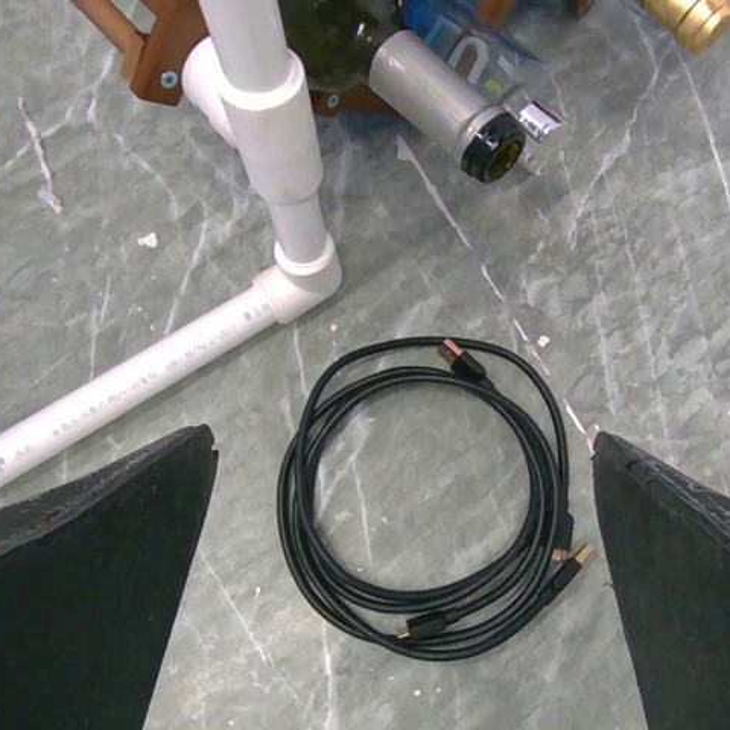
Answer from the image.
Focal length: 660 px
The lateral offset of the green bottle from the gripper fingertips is 3 centimeters left.
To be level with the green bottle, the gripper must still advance 20 centimeters.
